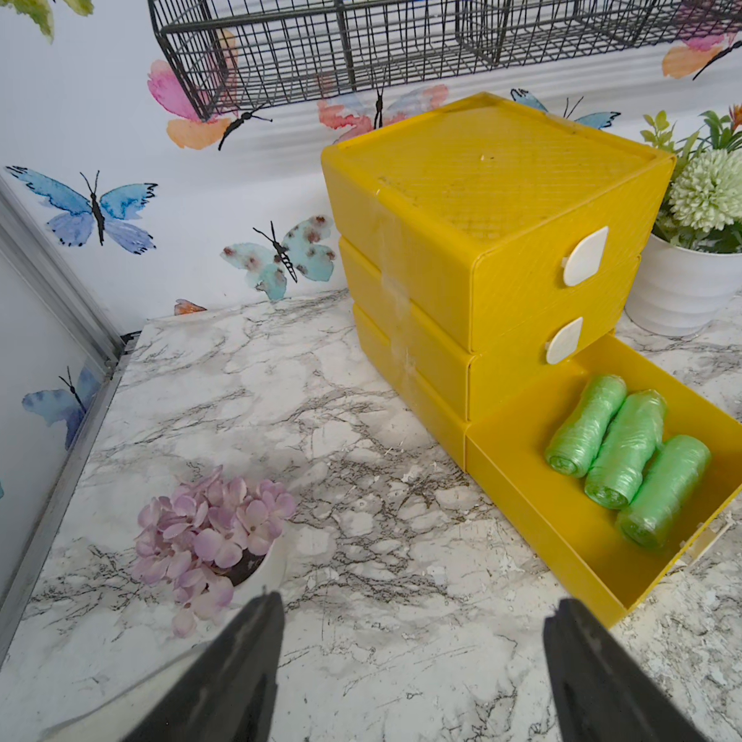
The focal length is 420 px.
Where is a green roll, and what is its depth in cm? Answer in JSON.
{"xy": [577, 439], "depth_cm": 36.7}
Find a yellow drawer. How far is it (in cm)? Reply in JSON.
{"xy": [470, 194], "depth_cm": 27.7}
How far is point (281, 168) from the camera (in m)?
0.48
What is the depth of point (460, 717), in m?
0.28
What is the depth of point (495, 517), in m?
0.37
